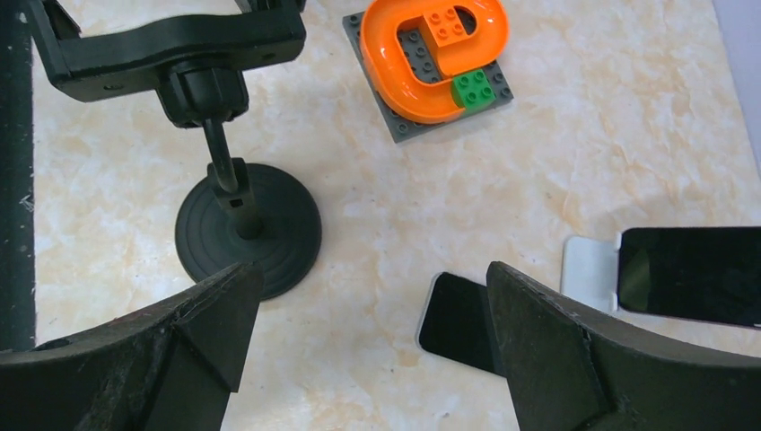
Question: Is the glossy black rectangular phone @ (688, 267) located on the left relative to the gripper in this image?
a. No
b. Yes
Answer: a.

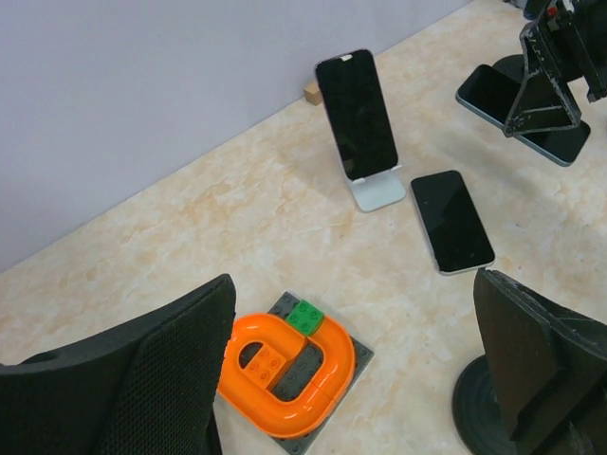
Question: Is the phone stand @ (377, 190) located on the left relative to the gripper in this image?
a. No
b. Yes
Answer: a.

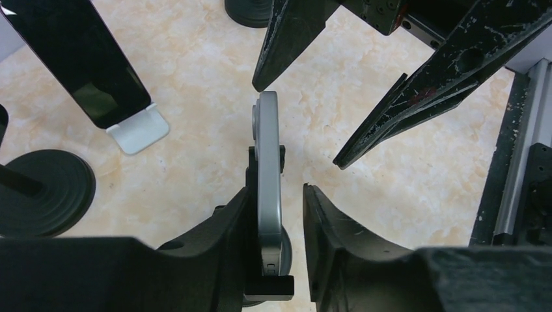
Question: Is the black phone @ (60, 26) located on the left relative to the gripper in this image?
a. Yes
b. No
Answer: a.

